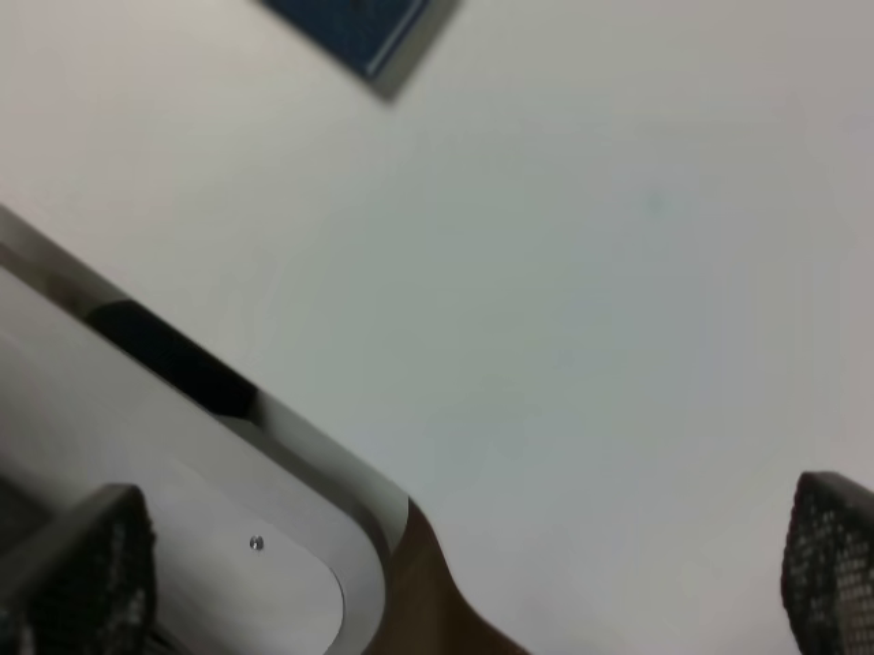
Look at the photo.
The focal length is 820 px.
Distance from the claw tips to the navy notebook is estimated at 251 mm.
